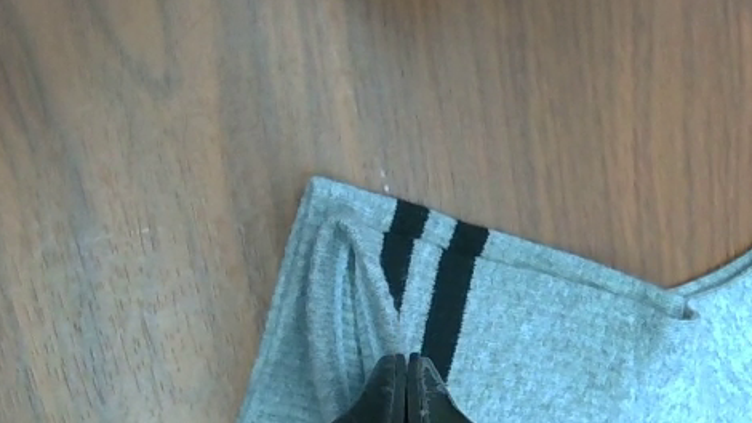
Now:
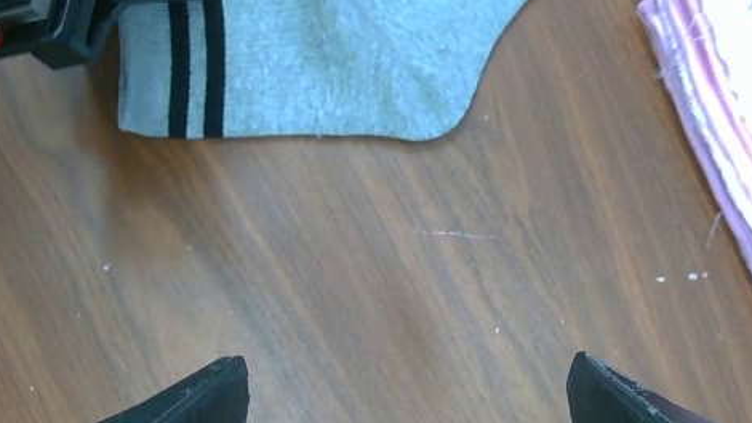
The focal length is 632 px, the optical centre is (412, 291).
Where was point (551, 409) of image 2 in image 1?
out of view
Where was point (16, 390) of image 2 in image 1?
out of view
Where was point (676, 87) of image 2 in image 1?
out of view
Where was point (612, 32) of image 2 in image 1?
out of view
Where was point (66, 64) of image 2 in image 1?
moved
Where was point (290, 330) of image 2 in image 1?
out of view
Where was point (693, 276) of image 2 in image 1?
out of view
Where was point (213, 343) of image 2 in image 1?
out of view
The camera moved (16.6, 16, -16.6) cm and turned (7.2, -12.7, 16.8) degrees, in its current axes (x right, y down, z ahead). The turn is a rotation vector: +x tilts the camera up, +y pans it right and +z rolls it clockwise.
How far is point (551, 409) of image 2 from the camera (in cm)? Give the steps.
Match in image 1: out of view, so can't triangulate
Estimated depth ≈ 35.8 cm
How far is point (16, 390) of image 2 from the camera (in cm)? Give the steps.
Match in image 1: out of view, so can't triangulate
Estimated depth ≈ 34.6 cm
